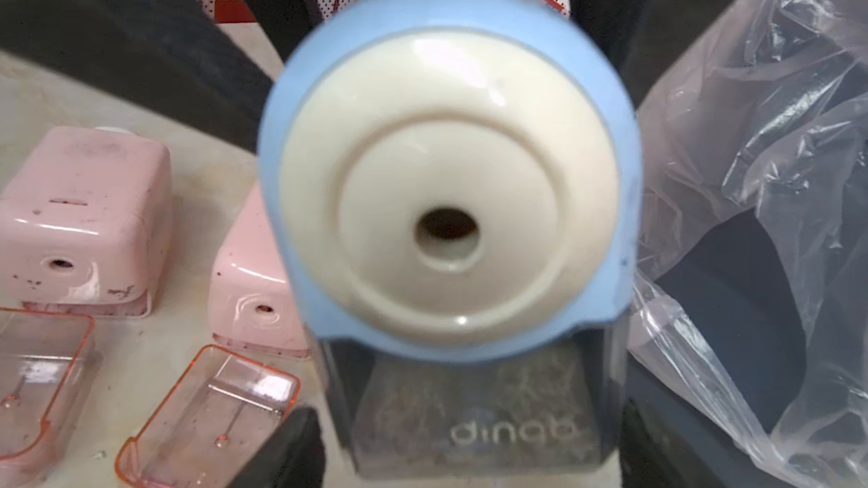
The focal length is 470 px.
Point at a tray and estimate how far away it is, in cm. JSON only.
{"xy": [478, 429], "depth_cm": 8.4}
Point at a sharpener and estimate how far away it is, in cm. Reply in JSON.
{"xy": [447, 214], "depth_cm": 6.4}
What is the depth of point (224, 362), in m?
0.254
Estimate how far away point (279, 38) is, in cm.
10.4
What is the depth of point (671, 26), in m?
0.065
